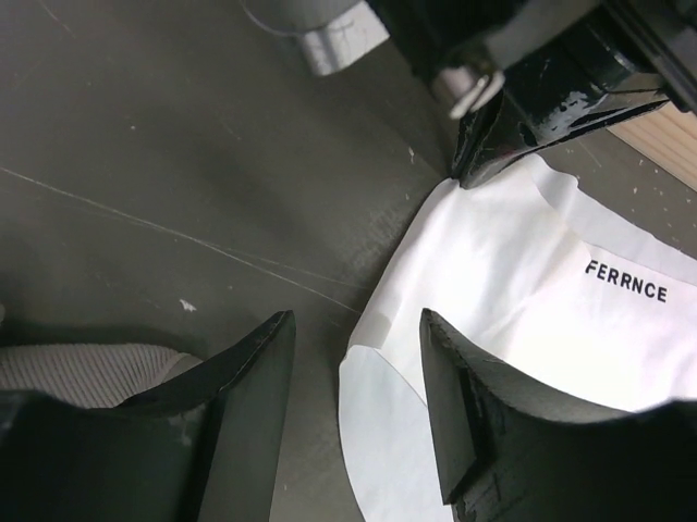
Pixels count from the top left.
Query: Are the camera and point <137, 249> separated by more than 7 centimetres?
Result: Yes.
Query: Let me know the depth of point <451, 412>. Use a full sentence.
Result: Point <451, 412> appears at a camera distance of 9 centimetres.
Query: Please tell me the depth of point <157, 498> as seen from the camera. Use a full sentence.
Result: From the lens, point <157, 498> is about 5 centimetres away.
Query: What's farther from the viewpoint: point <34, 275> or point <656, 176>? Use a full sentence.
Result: Between point <34, 275> and point <656, 176>, the one lying at greater depth is point <656, 176>.
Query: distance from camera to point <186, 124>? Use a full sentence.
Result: The photo places point <186, 124> at a depth of 16 centimetres.
